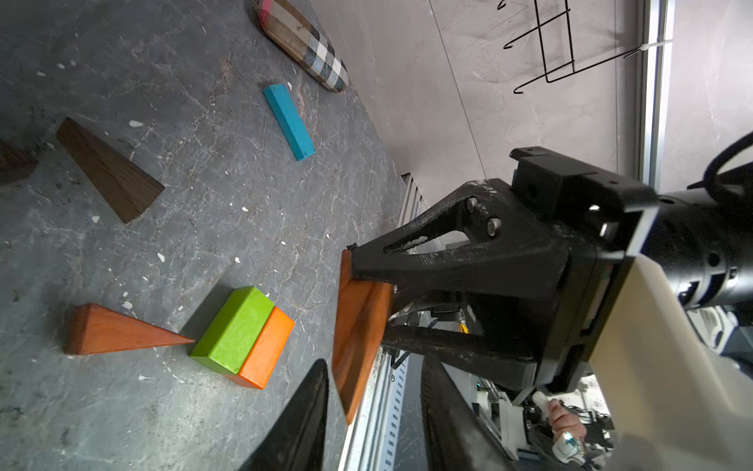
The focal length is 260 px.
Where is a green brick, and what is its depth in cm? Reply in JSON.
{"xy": [223, 347], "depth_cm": 20.3}
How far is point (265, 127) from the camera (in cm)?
31.9
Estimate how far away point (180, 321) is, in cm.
20.8
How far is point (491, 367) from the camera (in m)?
0.113
